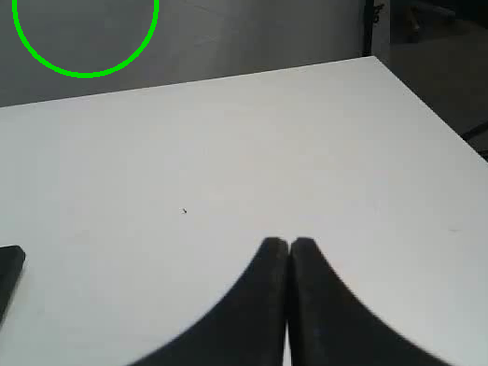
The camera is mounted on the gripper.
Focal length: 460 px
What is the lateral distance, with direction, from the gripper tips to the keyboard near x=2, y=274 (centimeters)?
20.7 to the left
